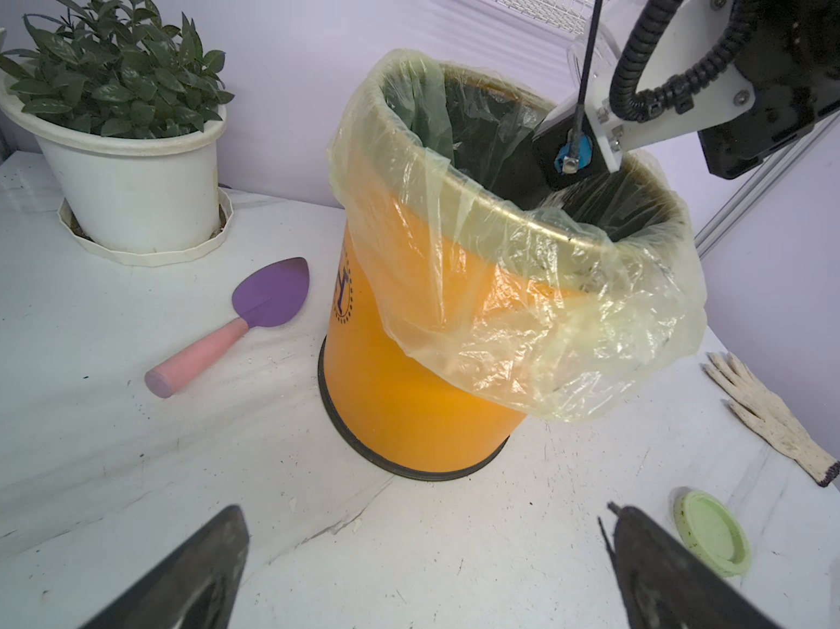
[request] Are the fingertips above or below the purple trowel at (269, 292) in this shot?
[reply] Below.
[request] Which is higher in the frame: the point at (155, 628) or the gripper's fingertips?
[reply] The gripper's fingertips.
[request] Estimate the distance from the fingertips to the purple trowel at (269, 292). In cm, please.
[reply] 38.5 centimeters.
